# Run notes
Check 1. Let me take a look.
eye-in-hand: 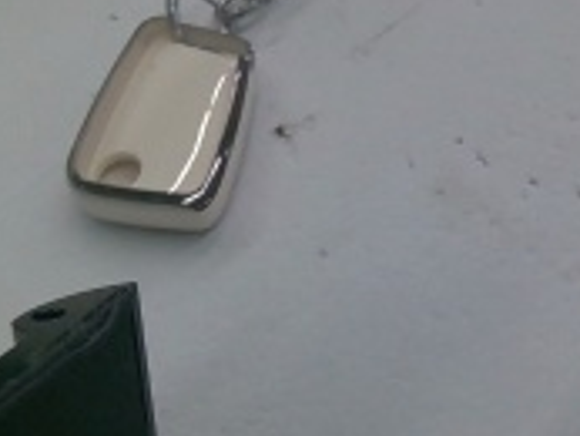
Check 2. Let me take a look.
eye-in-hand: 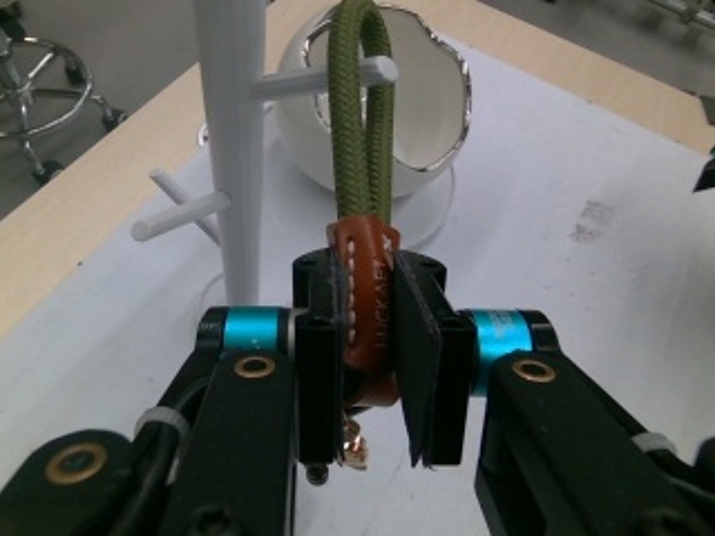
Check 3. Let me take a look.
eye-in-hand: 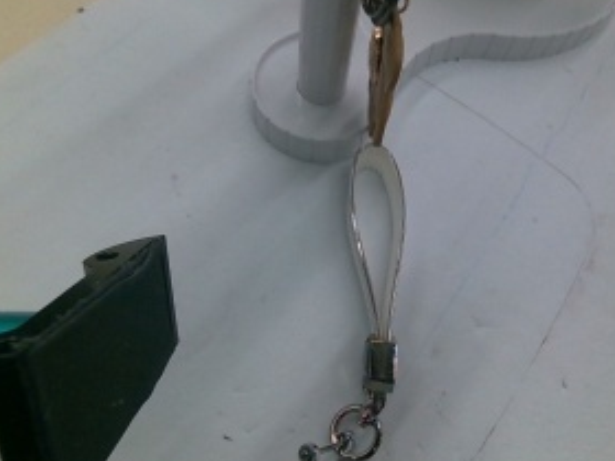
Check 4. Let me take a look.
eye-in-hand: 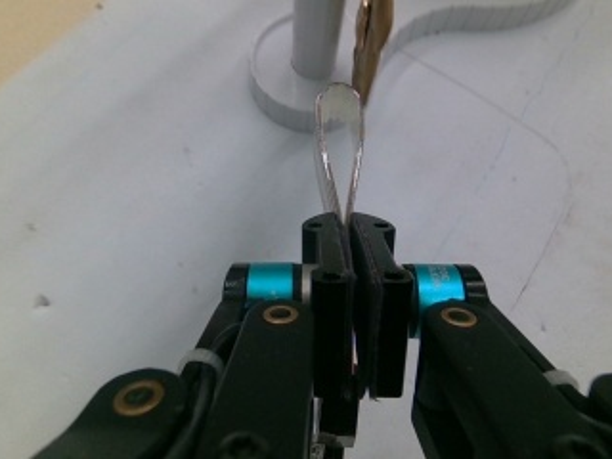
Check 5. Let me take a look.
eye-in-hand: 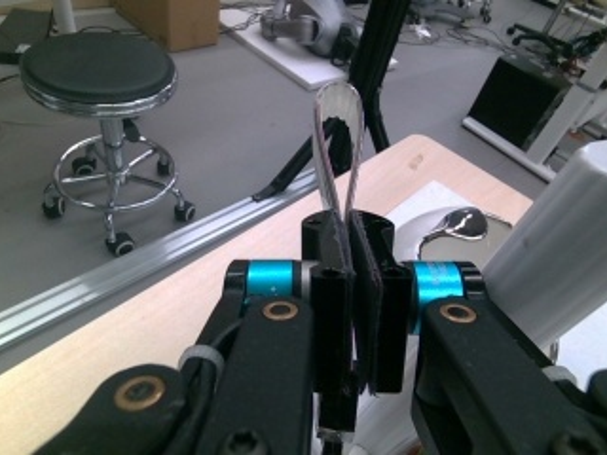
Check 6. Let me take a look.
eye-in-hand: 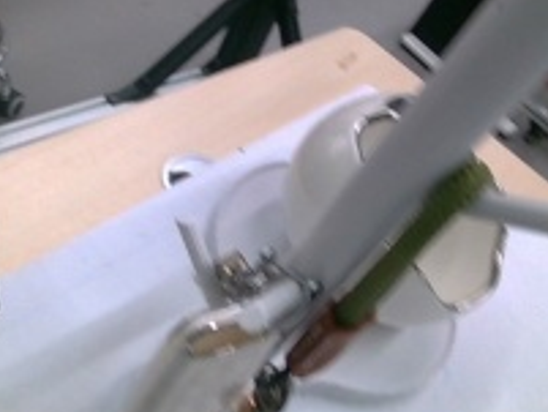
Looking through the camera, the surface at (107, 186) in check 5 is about 122.3 centimeters away.
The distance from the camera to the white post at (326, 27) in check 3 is 15.7 centimeters.
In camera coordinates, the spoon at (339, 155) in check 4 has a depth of 18.5 centimeters.
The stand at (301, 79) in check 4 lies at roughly 18.3 centimeters from the camera.
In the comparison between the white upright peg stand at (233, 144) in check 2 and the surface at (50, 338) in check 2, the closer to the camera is the white upright peg stand at (233, 144) in check 2.
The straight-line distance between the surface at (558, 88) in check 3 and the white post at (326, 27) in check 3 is 12.8 centimeters.
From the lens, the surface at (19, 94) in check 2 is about 99.9 centimeters away.
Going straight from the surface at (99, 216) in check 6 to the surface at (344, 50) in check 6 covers 37.2 centimeters.
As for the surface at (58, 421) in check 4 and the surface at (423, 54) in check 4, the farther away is the surface at (423, 54) in check 4.
